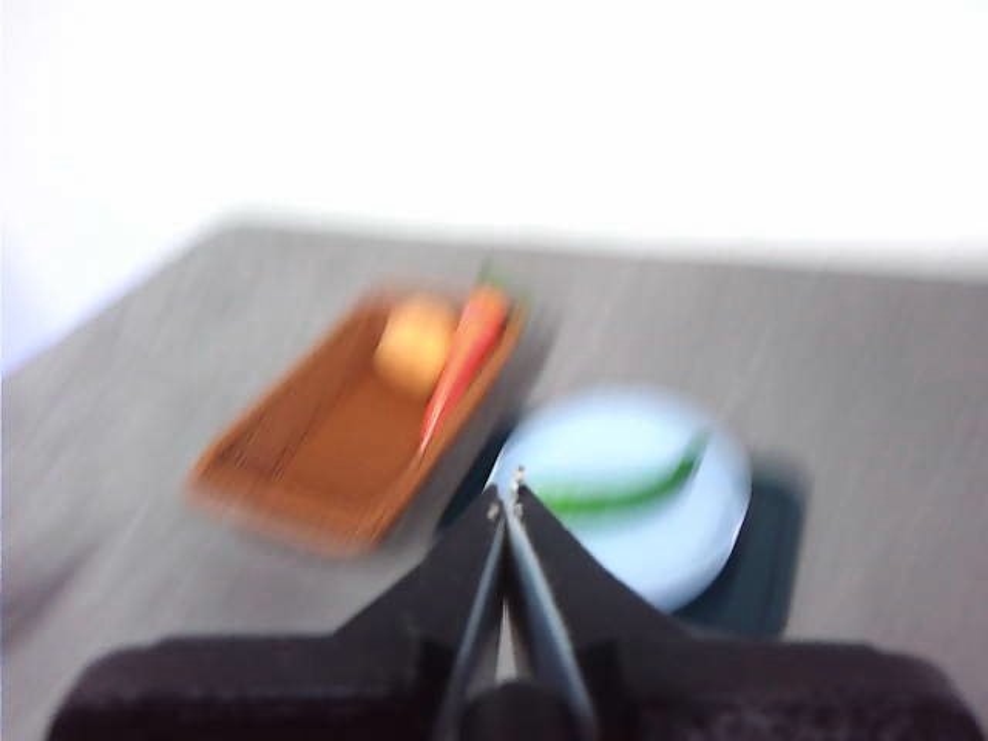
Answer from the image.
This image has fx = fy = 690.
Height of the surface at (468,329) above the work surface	0.066 metres
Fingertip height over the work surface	0.349 metres
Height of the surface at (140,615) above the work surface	0.000 metres
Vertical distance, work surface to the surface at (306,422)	0.018 metres
